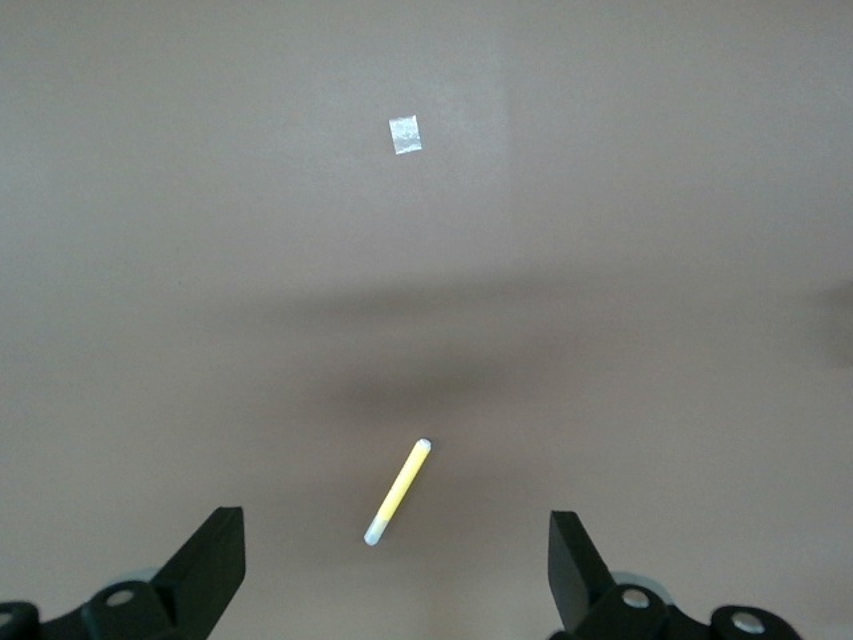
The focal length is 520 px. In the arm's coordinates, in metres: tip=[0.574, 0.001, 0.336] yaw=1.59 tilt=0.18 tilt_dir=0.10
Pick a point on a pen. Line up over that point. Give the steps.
Pen: pixel (397, 492)
Where the gripper would land: (413, 295)
Error right in the image: about -0.022 m
Error up in the image: about -0.205 m
Image right, in the arm's axes = (cos(yaw), sin(yaw)) = (cos(1.59), sin(1.59)) = (-0.019, 1.000)
Image up, in the arm's axes = (-sin(yaw), cos(yaw)) = (-1.000, -0.019)
Move = error right * image right + error up * image up = -0.022 * (-0.019, 1.000) + (-0.205) * (-1.000, -0.019) = (0.205, -0.018) m
Goal = tip + move = (0.574, 0.001) + (0.205, -0.018) = (0.779, -0.017) m
Length of the move = sqrt(0.205^2 + (-0.018)^2) = 0.206 m
Lined up before moving (within 0.02 m)? 0.206 >= 0.02, so no
